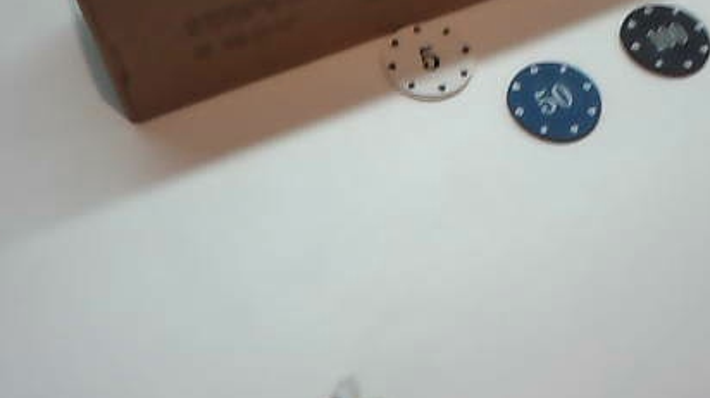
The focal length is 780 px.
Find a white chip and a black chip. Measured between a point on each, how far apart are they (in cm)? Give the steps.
White chip: at (426, 62), depth ≈ 31.8 cm
Black chip: at (664, 40), depth ≈ 33.5 cm
Difference across the image ≈ 10.2 cm
Depth difference = 33.5 - 31.8 = 1.7 cm
Distance = √(difference across the image² + depth difference²) = √(10.2² + 1.7²) = 10.3 cm
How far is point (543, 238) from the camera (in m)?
0.280
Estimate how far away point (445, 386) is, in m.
0.248
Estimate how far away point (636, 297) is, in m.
0.270
